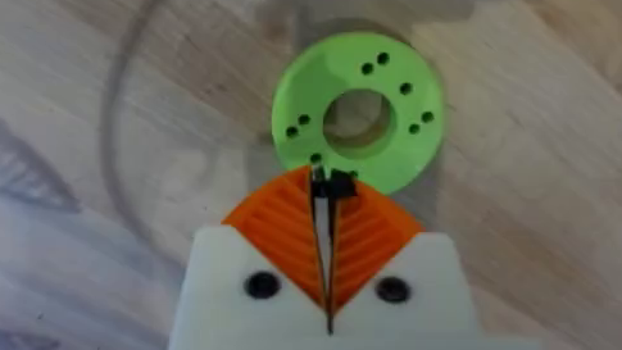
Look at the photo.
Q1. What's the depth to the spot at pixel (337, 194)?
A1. 18.3cm

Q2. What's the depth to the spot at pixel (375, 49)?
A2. 21.7cm

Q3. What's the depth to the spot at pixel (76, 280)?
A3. 28.3cm

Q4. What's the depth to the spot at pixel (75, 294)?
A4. 28.7cm

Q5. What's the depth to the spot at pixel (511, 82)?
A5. 24.8cm

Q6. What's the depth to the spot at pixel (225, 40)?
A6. 23.1cm

